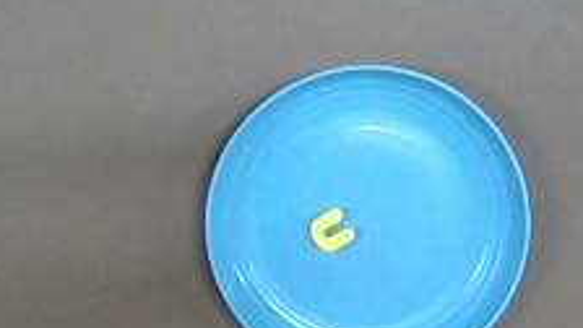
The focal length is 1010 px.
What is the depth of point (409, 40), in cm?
62.2
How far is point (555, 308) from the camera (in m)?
0.64
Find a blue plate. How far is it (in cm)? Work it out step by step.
Location: (365, 199)
Opposite edges: (206, 223), (529, 223)
Span in pixels = 529 − 206 = 323 px
Real span ≈ 19.7 cm
Distance from the camera = focal length × real span / span in pixels = 1010 × 19.7 / 323 = 61.6 cm
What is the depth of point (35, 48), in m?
0.63
